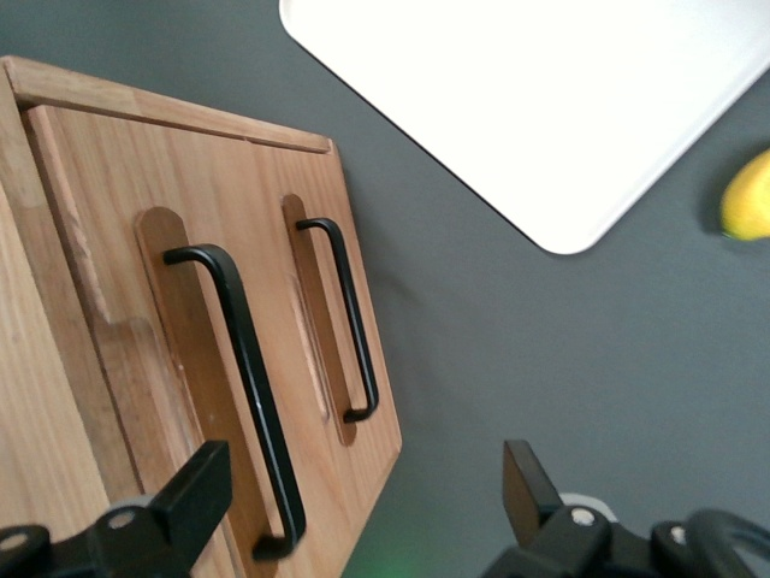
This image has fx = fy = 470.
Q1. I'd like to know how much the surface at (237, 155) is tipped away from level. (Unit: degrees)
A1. 87°.

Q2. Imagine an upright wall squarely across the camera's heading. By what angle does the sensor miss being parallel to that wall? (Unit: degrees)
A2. 68°.

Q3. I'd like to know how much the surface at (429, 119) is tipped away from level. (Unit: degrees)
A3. 1°.

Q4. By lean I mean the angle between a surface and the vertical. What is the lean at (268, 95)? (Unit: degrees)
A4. 90°.

